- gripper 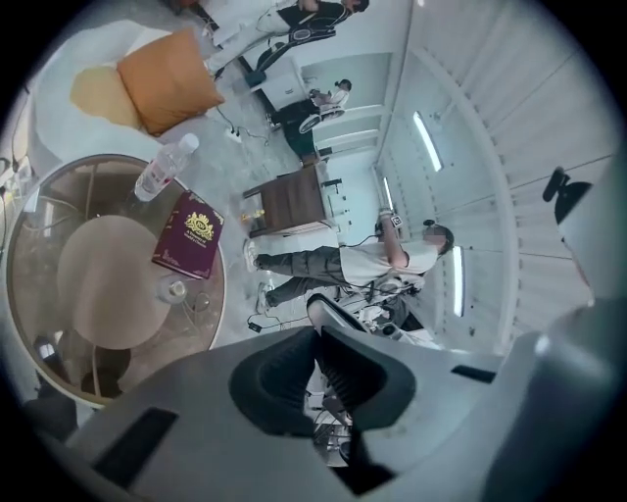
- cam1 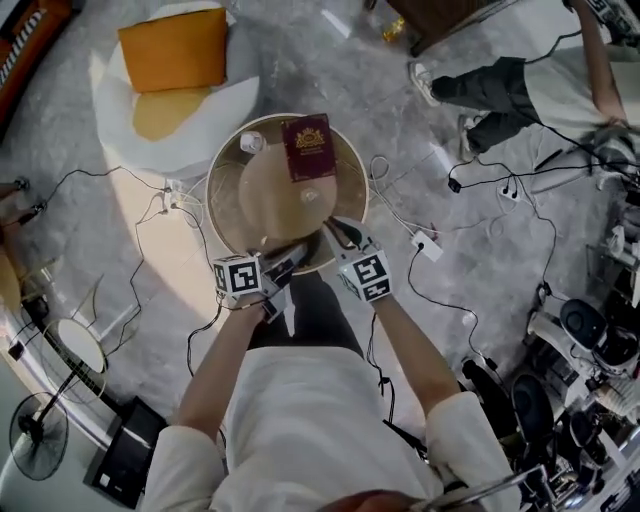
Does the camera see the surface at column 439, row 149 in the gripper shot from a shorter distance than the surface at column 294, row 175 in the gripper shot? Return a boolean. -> false
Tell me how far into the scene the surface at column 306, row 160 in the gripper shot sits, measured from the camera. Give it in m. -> around 3.8 m
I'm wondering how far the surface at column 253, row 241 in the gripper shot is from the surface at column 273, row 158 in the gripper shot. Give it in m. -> around 1.7 m
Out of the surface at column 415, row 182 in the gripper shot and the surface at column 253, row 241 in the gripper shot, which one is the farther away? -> the surface at column 415, row 182 in the gripper shot
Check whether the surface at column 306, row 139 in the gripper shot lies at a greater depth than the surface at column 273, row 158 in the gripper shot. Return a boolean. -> true
